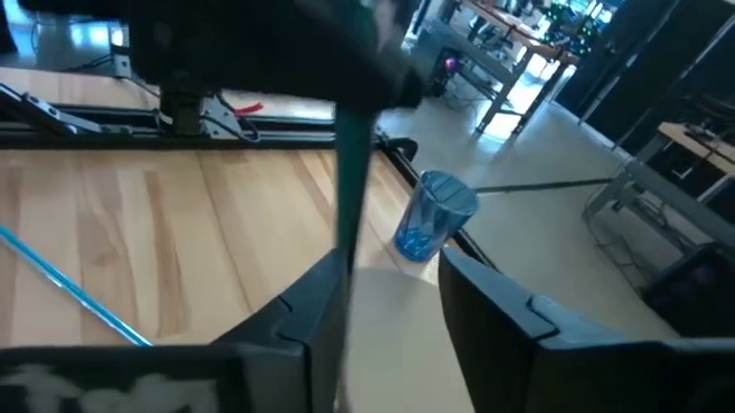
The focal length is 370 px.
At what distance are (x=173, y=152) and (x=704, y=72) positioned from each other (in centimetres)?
509.8

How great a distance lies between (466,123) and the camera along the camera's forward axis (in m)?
3.46

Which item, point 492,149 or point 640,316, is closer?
point 640,316

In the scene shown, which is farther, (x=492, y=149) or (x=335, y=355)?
(x=492, y=149)

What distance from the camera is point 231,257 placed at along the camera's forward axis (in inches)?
16.94

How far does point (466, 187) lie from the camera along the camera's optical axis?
51.7 cm

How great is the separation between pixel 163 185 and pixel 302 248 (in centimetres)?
19.3

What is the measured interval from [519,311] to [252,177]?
518mm

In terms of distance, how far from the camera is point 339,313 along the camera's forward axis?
0.09 metres

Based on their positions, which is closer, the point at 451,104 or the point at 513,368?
the point at 513,368

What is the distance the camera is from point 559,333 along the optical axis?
61 millimetres

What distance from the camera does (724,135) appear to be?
246.0 centimetres

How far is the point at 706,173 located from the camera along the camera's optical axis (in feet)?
7.57

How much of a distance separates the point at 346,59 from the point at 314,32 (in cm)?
1.0

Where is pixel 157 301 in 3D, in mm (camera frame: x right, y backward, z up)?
(-203, -361, -95)

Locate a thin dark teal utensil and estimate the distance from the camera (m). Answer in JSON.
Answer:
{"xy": [348, 172], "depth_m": 0.106}

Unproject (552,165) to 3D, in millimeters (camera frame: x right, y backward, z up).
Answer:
(1725, -3421, 348)

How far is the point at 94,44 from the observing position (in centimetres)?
217.4
